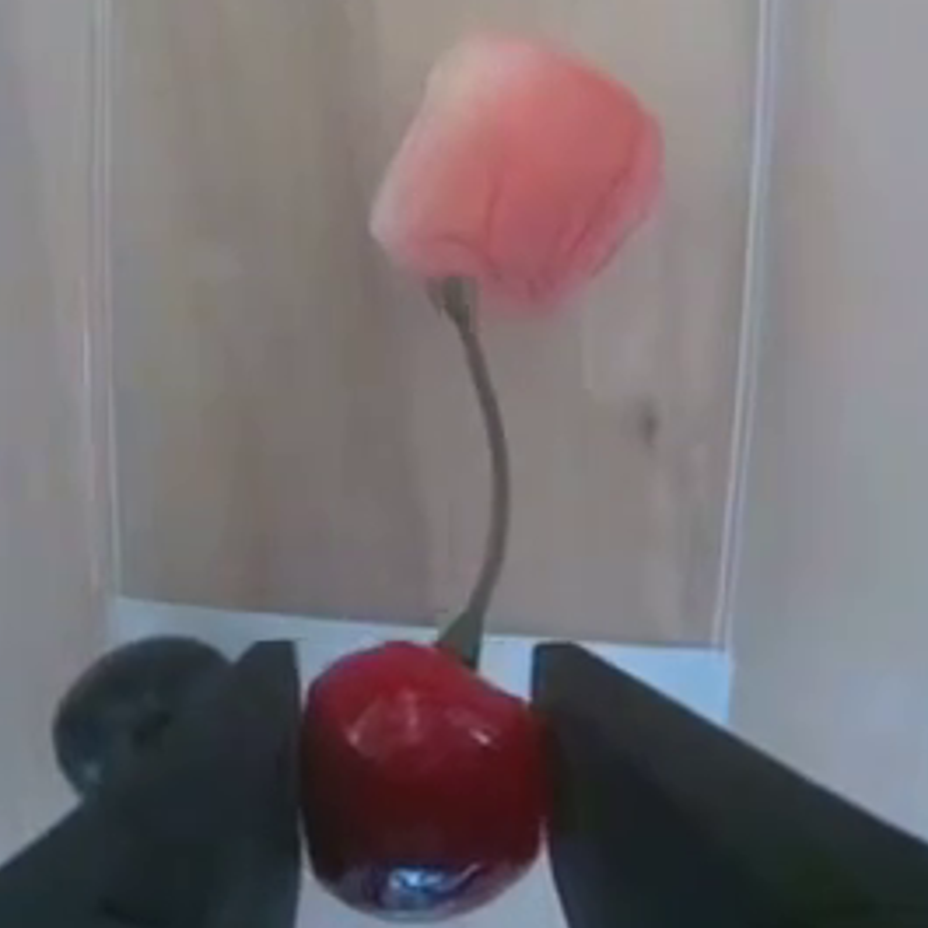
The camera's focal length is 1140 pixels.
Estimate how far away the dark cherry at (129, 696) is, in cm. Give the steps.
True size ~ 2.5 cm
Edge pixels: (60, 765), (187, 639)
Size in the image = sqrt((187 - 60)**2 + (765 - 639)**2) = 179 px
Depth = focal length * true size / size in the image = 1140 * 2.5 / 179 = 15.9 cm
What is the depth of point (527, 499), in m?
0.148
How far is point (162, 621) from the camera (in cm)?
15.7
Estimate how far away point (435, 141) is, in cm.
13.7
